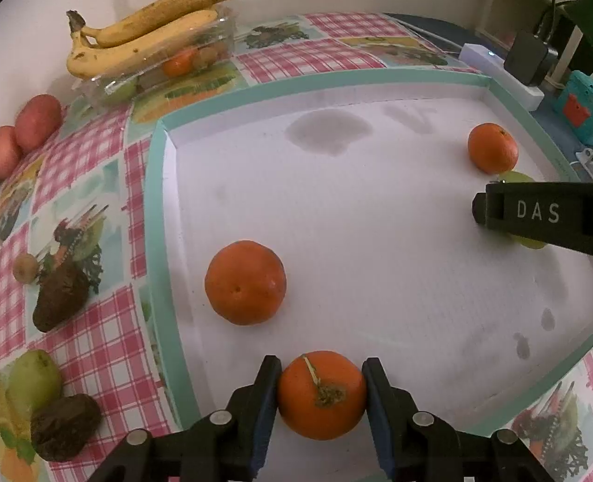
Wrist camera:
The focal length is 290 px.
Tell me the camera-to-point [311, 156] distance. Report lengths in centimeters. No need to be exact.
18 cm
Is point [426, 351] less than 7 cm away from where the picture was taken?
no
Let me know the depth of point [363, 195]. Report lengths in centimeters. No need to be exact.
16 cm
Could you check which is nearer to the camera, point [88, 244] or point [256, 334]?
point [256, 334]
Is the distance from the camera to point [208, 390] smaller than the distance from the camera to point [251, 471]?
no
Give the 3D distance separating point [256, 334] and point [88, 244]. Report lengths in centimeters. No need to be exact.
14 cm
